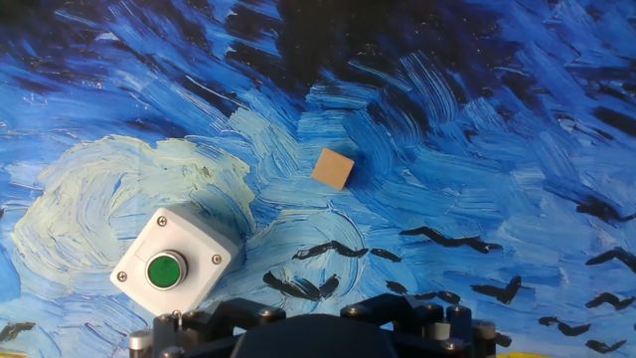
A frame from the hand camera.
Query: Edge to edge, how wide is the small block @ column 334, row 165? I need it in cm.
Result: 3.0
